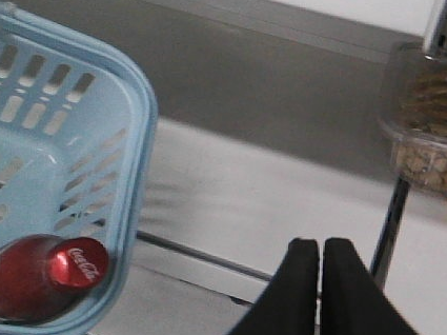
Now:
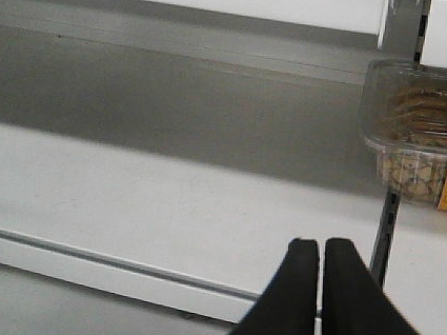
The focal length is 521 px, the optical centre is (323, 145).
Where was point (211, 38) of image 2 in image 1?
[230, 1]
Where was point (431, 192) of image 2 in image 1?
[444, 182]
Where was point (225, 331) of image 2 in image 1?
[229, 304]
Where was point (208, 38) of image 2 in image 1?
[227, 0]
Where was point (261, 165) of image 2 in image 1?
[273, 139]
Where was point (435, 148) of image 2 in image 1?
out of view
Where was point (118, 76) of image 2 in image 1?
[132, 32]
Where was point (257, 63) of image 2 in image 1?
[275, 31]
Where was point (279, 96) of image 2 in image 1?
[295, 67]
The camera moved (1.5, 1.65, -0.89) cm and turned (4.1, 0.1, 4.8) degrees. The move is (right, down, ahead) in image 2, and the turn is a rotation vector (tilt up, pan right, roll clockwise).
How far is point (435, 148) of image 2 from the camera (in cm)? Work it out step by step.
In image 1: out of view, so can't triangulate
Depth by eye: about 46.0 cm
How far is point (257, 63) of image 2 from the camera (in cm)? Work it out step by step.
In image 1: (275, 31)
Lens distortion: small
Corrected for the turn = (275, 31) rotated by (-4.1, -0.1, -4.8) degrees = (267, 74)
Parallax in y = 74 - 63 = 11 px
Pixels from centre = 74 - 145 = -71 px
Depth = (focal length * move down - pixels from centre * move ahead) / parallax = (521 * 1.65 - (-71) * (-0.89)) / 11 = (859.65 - 63.19) / 11 = 796.46 / 11 = 72.4 cm
